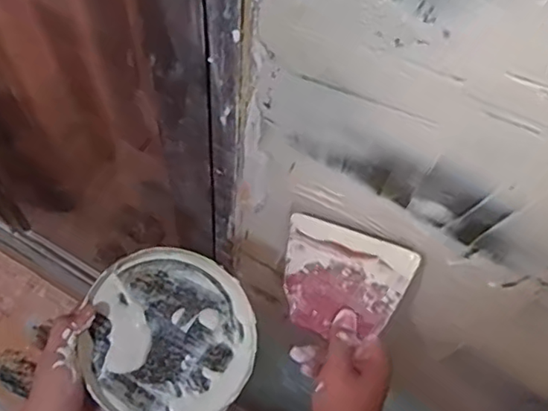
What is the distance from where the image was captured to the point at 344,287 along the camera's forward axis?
561 mm

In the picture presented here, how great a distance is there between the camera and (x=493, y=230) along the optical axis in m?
0.484

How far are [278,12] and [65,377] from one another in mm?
312

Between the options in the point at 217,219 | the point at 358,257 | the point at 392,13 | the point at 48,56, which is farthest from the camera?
the point at 48,56

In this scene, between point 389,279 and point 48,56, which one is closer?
point 389,279

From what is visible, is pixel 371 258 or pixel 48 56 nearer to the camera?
pixel 371 258

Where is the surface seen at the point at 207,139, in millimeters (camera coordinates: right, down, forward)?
(-73, -71, 620)

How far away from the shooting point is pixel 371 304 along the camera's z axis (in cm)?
54.9

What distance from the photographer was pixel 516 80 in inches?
14.15

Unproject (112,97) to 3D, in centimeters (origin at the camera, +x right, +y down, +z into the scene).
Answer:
(-51.4, -34.3, 178.0)

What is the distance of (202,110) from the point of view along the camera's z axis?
57.1cm

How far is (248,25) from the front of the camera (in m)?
0.431

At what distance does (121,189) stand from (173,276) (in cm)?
161.0

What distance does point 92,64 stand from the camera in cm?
165.5

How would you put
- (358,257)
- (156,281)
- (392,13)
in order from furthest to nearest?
1. (358,257)
2. (156,281)
3. (392,13)

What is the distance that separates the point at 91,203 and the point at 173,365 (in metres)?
1.644

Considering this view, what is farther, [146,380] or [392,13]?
[146,380]

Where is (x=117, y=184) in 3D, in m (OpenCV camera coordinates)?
(-0.566, -0.077, 2.029)

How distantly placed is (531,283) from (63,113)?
1542 millimetres

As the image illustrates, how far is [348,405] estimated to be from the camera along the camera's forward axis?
1.670ft

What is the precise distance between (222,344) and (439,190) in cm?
22.1

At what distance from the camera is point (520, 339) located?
1.961 feet

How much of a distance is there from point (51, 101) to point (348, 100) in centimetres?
148.8
